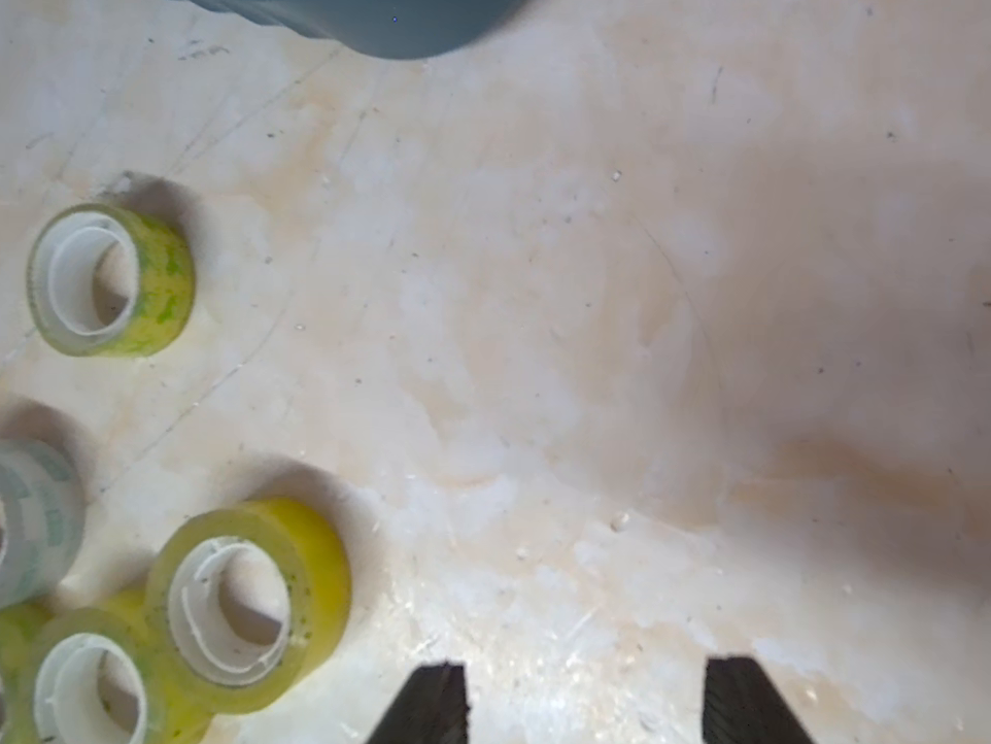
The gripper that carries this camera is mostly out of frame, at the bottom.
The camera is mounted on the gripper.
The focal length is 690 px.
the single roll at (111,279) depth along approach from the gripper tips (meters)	0.130
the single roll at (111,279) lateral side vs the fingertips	left
